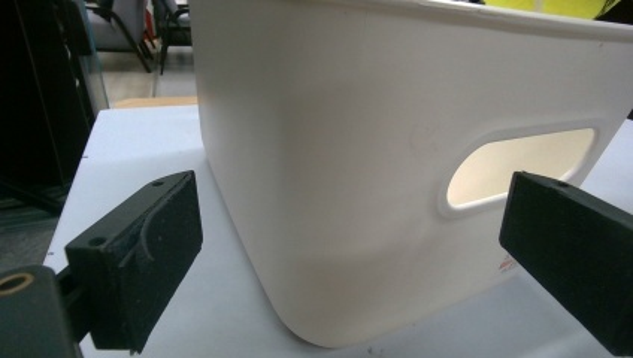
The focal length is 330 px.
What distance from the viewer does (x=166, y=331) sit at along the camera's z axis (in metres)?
0.17

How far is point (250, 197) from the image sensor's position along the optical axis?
6.40 inches

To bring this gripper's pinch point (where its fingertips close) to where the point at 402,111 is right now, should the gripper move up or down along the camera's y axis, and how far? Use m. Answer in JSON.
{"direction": "up", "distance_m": 0.027}

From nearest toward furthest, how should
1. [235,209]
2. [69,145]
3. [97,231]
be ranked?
1. [97,231]
2. [235,209]
3. [69,145]

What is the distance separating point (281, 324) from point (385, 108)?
13.9 cm

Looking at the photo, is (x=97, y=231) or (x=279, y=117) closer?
(x=97, y=231)

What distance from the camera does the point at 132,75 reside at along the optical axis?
182.7cm

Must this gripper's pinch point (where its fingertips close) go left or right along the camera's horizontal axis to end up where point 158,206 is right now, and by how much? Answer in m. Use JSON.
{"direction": "left", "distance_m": 0.046}

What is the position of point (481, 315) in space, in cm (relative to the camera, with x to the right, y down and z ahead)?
(9.9, 8.2, 19.4)

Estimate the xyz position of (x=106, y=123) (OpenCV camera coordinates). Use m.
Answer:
(-0.219, -0.059, 0.335)

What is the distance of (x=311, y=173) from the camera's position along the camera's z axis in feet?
0.35

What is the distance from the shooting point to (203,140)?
0.29 m

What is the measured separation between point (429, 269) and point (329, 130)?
96mm

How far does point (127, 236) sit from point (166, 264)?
0.02 metres

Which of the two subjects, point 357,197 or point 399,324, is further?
point 399,324

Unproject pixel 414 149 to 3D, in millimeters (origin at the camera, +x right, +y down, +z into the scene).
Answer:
(31, -9, 104)

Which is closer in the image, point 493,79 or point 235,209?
point 493,79

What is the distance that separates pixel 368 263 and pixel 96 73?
1.25 metres

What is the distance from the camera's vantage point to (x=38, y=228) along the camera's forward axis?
0.98 meters

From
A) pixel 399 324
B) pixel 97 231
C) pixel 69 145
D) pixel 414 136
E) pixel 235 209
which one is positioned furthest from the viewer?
pixel 69 145

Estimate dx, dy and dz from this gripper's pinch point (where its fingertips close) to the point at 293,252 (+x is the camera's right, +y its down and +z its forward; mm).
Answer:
(-19, 22, 15)

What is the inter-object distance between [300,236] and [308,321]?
0.172 ft

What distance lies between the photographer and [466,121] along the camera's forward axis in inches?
4.17

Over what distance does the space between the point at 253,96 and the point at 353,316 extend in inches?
4.21

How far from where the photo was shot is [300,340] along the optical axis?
0.17 metres

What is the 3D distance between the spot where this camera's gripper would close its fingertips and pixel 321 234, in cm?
1.5

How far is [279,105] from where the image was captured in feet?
0.34
